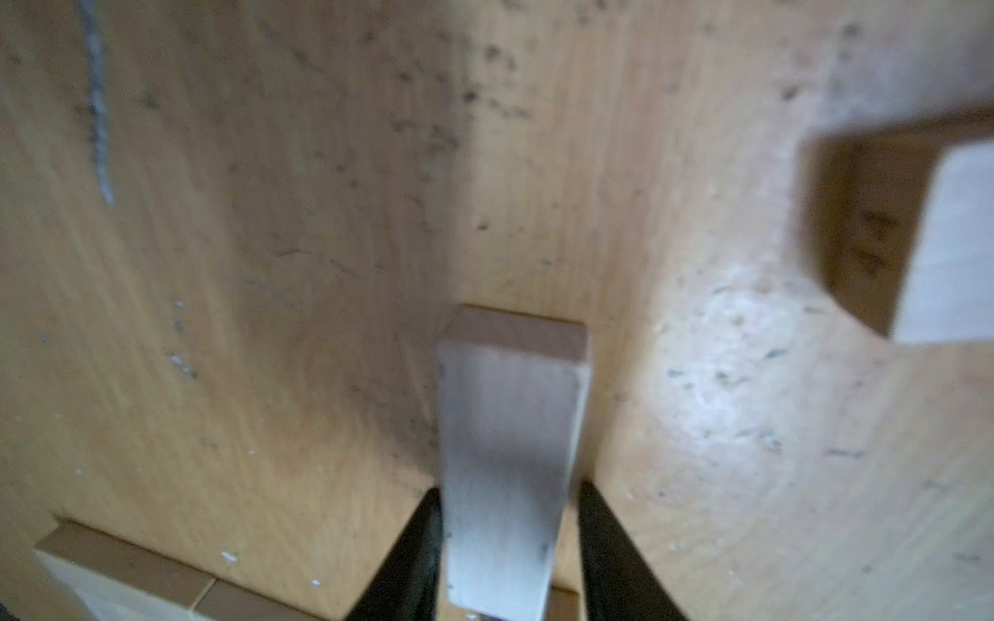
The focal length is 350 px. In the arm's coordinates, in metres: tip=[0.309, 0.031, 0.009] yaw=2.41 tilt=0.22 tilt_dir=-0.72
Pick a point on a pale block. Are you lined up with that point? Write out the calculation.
Pale block: pixel (510, 408)
Spot straight below the gripper: (502, 506)
Gap right in the picture ≈ 0.004 m
Gap up in the picture ≈ 0.042 m
Picture right, in the arm's axes = (cos(yaw), sin(yaw)) = (cos(2.41), sin(2.41)) = (-0.744, 0.668)
Picture up, in the arm's axes = (-sin(yaw), cos(yaw)) = (-0.668, -0.744)
Move = gap right × picture right + gap up × picture up = 0.004 × (-0.744, 0.668) + 0.042 × (-0.668, -0.744) = (-0.031, -0.029) m
Target = tip + move = (0.309, 0.031) + (-0.031, -0.029) = (0.278, 0.002) m
Distance to move = √((-0.031)² + (-0.029)²) = 0.042 m
Lined up (within 0.02 m)? 0.042 ≥ 0.02, so no
